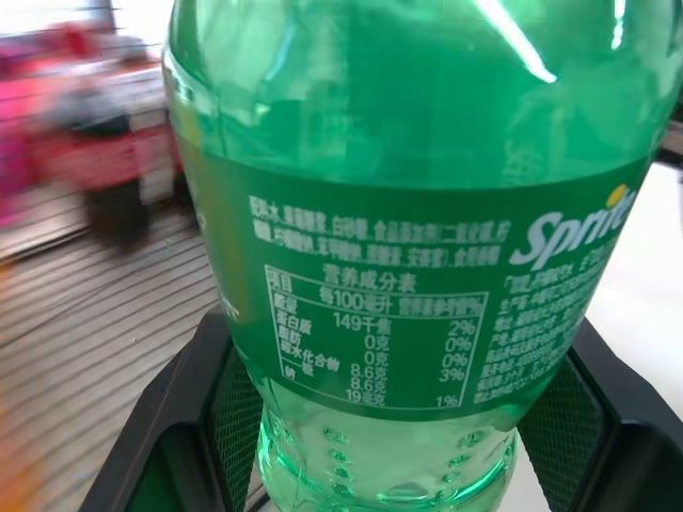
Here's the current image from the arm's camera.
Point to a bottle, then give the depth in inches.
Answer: (426, 244), 1.9 inches
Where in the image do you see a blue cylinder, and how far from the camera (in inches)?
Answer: No blue cylinder in this image
